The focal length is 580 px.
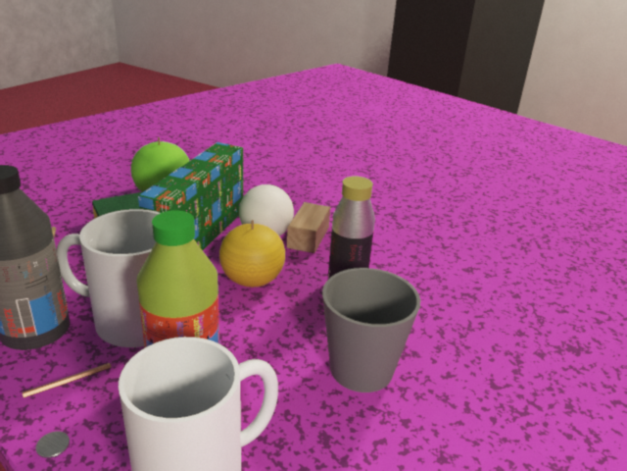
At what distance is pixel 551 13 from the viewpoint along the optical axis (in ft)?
7.882

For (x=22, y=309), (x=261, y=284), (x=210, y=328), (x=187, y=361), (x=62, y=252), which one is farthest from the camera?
(x=261, y=284)

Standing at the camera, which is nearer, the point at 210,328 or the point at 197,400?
the point at 197,400

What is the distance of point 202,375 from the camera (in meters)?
0.397

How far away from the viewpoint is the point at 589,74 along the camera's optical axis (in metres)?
2.419

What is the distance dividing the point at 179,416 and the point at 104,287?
0.149 metres

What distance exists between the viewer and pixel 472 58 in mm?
1880

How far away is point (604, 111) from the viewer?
8.024ft

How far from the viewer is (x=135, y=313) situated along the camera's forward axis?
516 mm

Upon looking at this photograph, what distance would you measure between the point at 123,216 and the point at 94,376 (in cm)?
15.0

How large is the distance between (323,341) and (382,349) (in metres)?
0.100

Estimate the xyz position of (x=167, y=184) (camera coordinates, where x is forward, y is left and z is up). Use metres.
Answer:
(0.622, 0.158, 0.055)

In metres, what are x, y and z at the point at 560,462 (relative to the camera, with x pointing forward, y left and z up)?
(0.450, -0.193, -0.177)

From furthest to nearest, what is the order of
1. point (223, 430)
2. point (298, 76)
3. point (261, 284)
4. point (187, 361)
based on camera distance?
point (298, 76) > point (261, 284) > point (187, 361) > point (223, 430)

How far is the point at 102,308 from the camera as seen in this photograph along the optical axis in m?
0.518

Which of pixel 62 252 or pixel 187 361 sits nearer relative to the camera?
pixel 187 361

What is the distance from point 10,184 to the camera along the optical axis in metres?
0.464

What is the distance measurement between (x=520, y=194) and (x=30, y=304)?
681mm

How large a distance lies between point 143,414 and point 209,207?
0.373 m

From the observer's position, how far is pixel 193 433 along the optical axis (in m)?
0.330

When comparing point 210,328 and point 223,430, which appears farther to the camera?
point 210,328

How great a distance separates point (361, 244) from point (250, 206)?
0.527 feet

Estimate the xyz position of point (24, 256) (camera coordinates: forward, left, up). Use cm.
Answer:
(48.0, 24.1, -1.8)
